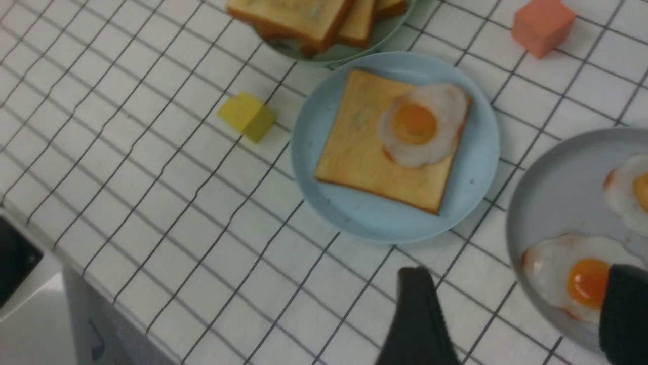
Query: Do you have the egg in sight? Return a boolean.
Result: True
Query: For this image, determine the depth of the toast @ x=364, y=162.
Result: 0.415 meters
